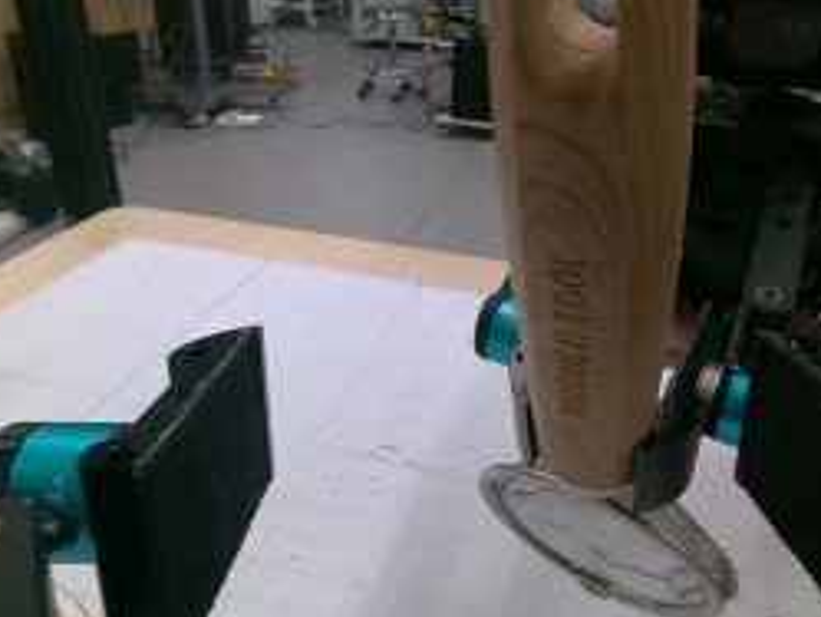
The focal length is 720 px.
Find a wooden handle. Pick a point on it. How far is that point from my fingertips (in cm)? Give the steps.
Where the fingertips would meet: pixel (501, 379), depth ≈ 11.2 cm
Wooden handle: pixel (591, 84), depth ≈ 8.0 cm
Forward = object depth − fingertip depth = 8.0 − 11.2 = -3.2 cm
Right of the fingertips ≈ 0.7 cm
Down from the fingertips ≈ -3.5 cm
Distance = √(forward² + right² + down²) = √((-3.2)² + 0.7² + (-3.5)²) = 4.8 cm
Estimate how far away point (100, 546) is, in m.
0.070
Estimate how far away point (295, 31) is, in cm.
472.8
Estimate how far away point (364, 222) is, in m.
2.341
